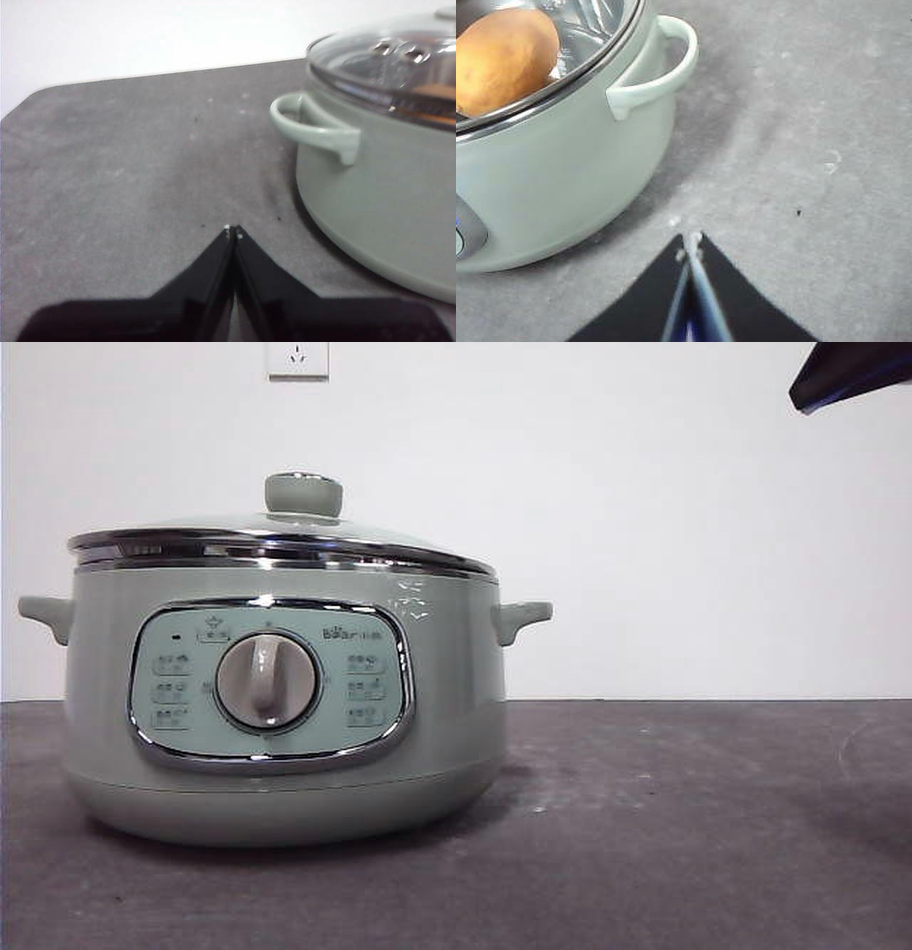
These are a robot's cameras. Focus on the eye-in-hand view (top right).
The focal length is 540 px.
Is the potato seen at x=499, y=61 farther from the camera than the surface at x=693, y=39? Yep.
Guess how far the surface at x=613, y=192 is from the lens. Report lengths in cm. Depth: 33.8 centimeters.
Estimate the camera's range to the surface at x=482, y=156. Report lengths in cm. The surface at x=482, y=156 sits about 26.9 centimeters away.
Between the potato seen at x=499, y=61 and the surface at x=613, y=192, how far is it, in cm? Close to 11.9 centimeters.
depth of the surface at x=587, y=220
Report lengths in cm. I'd say 33.6 centimeters.
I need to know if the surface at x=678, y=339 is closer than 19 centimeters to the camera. Yep.
